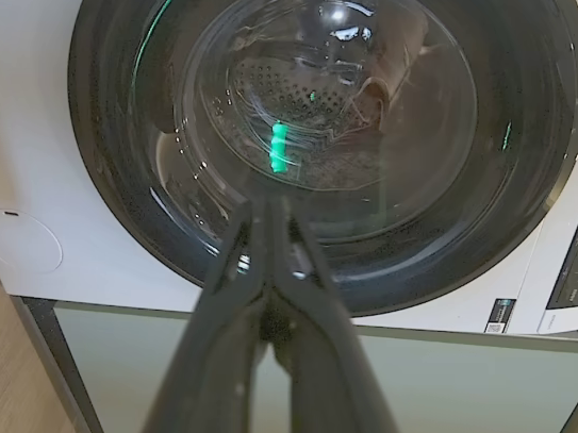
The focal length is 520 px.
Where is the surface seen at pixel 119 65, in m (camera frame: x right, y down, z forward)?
(-0.154, -0.137, 0.458)

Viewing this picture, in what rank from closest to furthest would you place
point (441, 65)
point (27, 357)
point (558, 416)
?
point (441, 65) → point (558, 416) → point (27, 357)

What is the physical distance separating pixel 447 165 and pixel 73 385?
0.75 m

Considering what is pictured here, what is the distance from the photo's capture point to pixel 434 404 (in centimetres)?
82.3

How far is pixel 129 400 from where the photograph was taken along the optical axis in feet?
3.05

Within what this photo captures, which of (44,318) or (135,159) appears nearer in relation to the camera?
(135,159)

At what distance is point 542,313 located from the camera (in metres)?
0.65

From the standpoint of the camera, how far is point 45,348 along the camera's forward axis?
3.068 feet

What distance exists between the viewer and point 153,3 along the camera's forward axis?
42.5 centimetres

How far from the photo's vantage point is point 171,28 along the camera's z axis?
0.45 meters

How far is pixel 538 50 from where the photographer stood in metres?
0.40

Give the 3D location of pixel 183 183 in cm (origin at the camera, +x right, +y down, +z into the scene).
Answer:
(-11.1, -3.5, 54.7)

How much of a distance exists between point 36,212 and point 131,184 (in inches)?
7.03

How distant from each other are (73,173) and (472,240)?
0.44 meters

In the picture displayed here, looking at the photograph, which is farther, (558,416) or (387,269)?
(558,416)

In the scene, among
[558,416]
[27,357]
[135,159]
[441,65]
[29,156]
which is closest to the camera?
[441,65]

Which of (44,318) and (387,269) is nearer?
(387,269)

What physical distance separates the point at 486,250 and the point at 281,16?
1.043ft

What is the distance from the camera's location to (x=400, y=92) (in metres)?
0.49

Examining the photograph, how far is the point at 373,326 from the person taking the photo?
28.33 inches

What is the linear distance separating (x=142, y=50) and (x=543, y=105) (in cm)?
35.4

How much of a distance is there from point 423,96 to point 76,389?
789 millimetres

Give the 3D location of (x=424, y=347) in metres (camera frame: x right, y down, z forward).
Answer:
(0.182, 0.175, 0.737)
